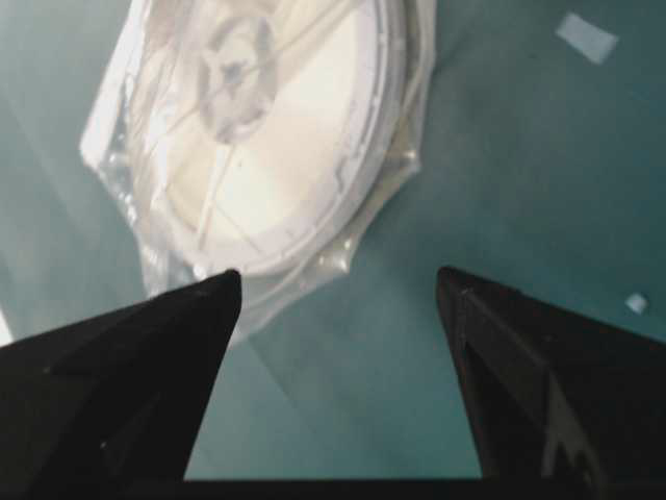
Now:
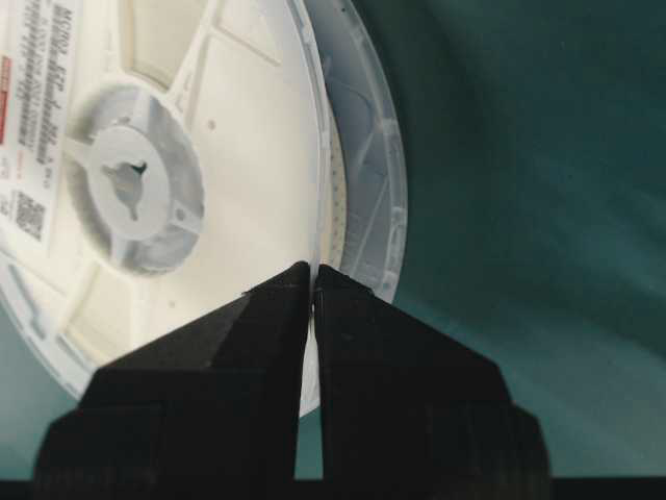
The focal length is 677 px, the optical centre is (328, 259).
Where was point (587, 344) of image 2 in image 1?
out of view
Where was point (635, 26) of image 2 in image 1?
out of view
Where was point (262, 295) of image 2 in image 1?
on the gripper
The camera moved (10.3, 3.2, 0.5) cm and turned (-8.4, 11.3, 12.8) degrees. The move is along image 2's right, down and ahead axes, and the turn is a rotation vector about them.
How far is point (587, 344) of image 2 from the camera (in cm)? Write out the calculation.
Same point in image 1: out of view, so can't triangulate
Estimated depth: about 15.5 cm
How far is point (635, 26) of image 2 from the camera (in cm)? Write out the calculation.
Same point in image 1: out of view, so can't triangulate
Estimated depth: about 13.4 cm
